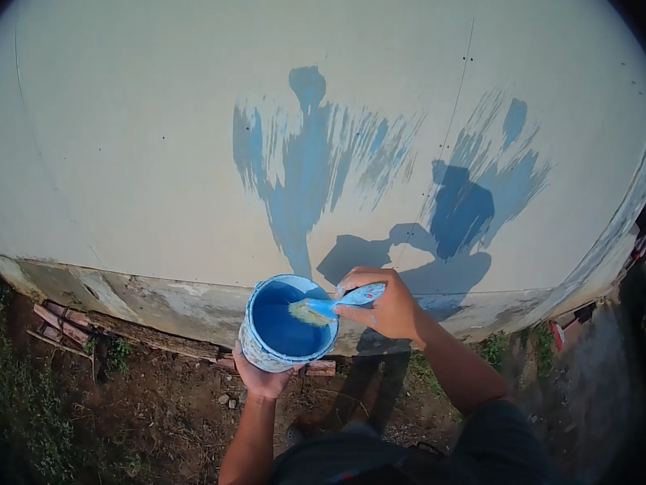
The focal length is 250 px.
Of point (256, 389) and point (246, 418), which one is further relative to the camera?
point (256, 389)

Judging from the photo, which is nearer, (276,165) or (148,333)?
(276,165)

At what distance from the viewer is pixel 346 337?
4.000 ft

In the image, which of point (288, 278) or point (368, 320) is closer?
point (368, 320)

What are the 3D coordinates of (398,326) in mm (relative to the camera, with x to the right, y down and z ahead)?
(104, 113, 318)

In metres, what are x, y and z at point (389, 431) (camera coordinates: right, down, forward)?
(0.404, 1.088, 1.130)

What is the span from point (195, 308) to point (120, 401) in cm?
109.1

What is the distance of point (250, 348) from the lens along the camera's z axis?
1.352 ft

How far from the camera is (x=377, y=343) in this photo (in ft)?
4.38

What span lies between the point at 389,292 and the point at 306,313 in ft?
0.52

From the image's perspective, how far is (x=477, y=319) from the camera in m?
1.17

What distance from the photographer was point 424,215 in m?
0.65

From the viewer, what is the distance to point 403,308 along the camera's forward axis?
0.32m

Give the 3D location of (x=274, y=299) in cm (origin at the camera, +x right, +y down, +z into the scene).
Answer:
(-9.4, 11.1, 47.4)

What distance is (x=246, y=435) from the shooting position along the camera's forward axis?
1.149 feet

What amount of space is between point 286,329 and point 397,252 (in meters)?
0.43

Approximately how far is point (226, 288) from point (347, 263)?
1.538 ft

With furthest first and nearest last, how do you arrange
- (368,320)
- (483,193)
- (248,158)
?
1. (483,193)
2. (248,158)
3. (368,320)

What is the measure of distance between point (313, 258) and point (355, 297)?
0.44 metres

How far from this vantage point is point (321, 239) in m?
0.72

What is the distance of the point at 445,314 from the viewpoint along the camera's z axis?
41.39 inches

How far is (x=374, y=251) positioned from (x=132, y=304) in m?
1.27

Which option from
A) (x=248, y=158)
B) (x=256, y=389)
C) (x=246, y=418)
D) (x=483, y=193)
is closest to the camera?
(x=246, y=418)
